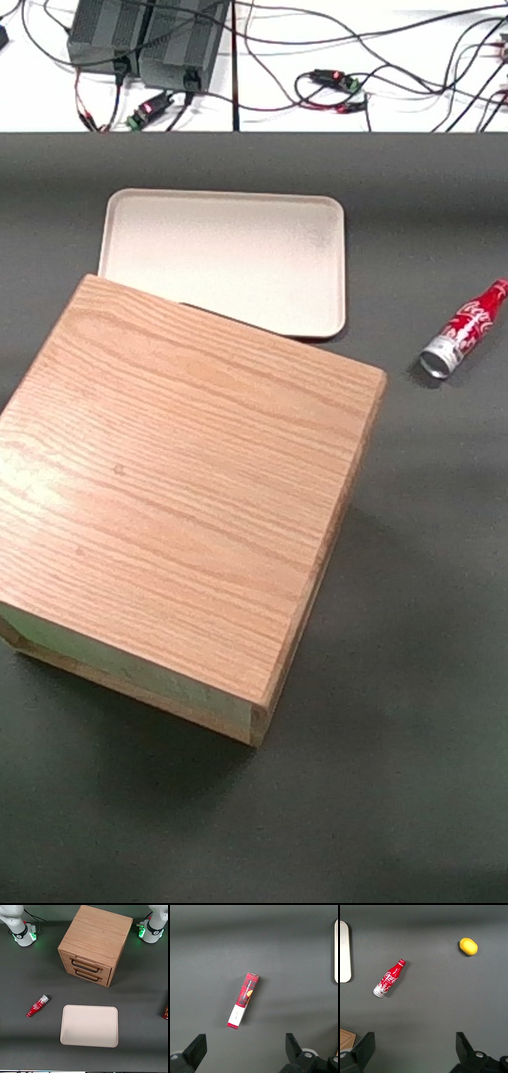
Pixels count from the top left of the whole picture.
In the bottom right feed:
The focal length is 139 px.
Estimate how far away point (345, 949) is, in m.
0.61
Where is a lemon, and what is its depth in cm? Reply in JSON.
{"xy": [468, 947], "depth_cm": 55.9}
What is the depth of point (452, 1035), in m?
0.65
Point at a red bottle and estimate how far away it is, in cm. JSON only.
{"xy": [389, 978], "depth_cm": 57.8}
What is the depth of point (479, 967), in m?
0.60
